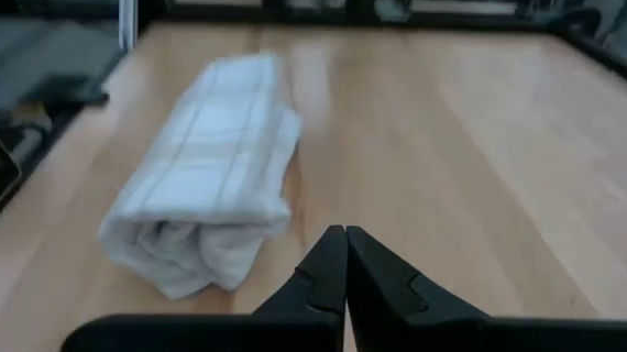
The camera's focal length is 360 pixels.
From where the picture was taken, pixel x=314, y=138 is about 14 inches away.
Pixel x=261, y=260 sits 10 inches from the camera.
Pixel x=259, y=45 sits 21 inches from the camera.
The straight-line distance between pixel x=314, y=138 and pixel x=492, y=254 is 8 inches.
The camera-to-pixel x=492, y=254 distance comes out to 10 inches.
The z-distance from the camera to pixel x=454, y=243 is 11 inches.
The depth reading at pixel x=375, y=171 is 13 inches.
